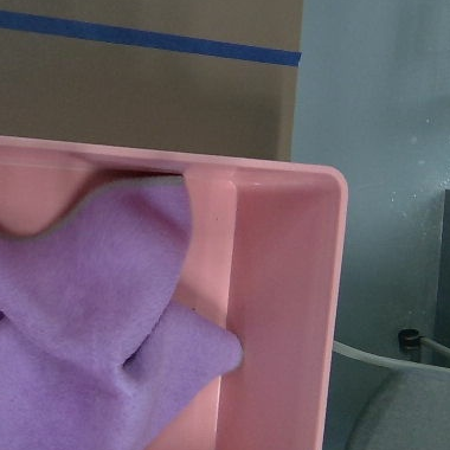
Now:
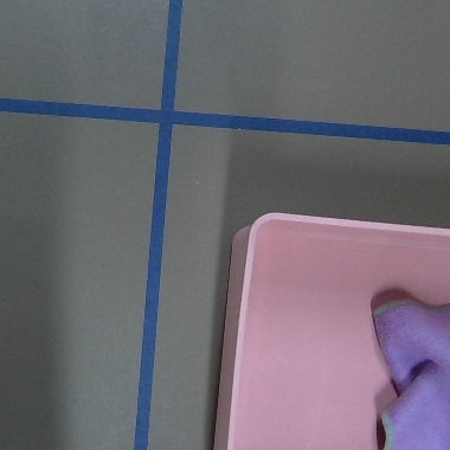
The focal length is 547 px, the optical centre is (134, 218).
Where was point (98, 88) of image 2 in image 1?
out of view
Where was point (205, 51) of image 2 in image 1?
out of view
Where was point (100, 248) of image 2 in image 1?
out of view
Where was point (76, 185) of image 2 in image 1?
out of view
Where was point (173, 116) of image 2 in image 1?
out of view
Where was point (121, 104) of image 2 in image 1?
out of view
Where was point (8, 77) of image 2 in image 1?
out of view
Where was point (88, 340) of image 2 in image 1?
out of view
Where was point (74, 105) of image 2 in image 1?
out of view
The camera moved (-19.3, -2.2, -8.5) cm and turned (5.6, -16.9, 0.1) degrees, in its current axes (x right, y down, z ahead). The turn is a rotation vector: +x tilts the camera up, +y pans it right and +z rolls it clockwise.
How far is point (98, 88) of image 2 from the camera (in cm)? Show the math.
Match in image 1: out of view, so can't triangulate
Depth by eye: about 42.2 cm
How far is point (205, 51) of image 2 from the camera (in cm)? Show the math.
Match in image 1: out of view, so can't triangulate
Depth by eye: about 42.2 cm
